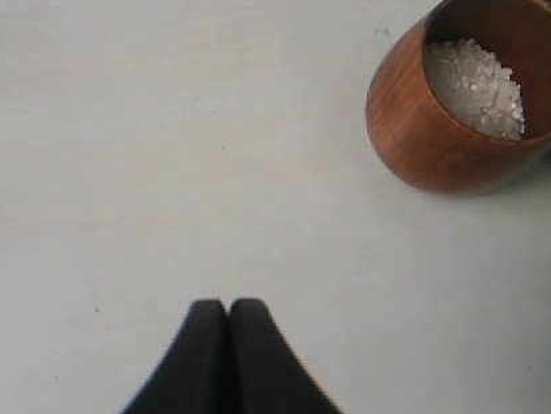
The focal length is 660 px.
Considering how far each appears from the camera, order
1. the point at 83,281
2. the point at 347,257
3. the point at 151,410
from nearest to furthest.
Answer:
the point at 151,410 < the point at 83,281 < the point at 347,257

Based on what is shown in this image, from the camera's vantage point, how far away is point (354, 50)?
334 mm

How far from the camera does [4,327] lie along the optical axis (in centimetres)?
27.6

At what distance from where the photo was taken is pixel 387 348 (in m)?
0.30

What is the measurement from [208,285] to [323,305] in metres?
0.05

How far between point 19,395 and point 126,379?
4.4 cm

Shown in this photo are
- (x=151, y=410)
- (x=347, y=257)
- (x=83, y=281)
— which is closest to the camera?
(x=151, y=410)

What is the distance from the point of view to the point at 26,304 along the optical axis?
0.917ft

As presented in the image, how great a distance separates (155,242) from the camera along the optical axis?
295 mm

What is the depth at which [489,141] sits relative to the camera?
0.24 meters

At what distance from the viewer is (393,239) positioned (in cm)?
31.3

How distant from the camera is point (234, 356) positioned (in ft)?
0.31

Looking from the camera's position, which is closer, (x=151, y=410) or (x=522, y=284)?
(x=151, y=410)

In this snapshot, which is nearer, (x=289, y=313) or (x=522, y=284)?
(x=289, y=313)

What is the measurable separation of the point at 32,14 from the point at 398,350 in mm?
233

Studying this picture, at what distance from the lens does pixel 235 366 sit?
9.3cm

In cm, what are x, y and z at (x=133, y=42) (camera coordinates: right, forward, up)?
(-6.9, 31.7, 8.1)

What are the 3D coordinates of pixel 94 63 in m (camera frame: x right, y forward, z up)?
(-0.087, 0.311, 0.069)

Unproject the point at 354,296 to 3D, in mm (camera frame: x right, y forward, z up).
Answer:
(35, 303, -40)

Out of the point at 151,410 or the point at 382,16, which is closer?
the point at 151,410

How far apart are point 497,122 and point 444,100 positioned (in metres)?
0.03

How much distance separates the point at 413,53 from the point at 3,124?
18.4 centimetres
